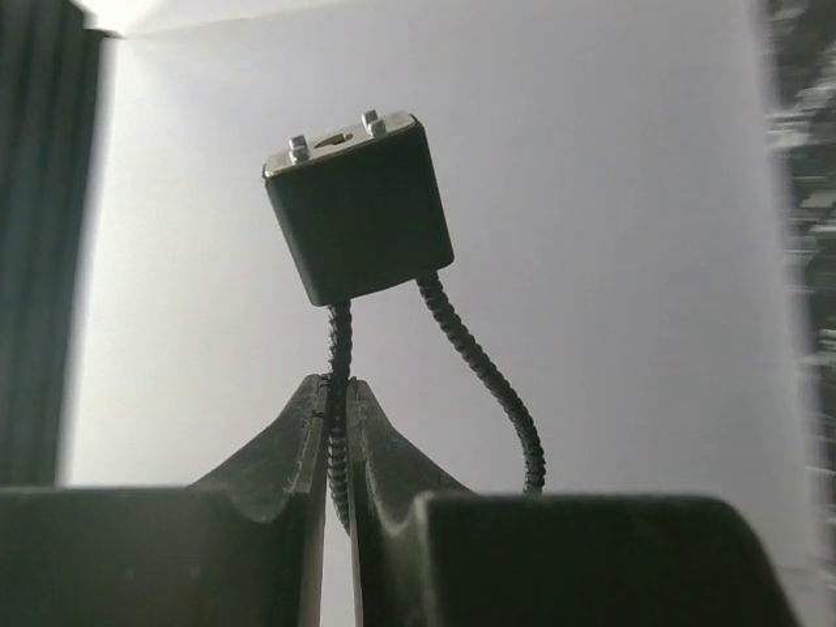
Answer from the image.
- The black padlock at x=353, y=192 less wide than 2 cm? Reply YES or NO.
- NO
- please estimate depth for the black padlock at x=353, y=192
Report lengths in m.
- Looks like 0.110 m.
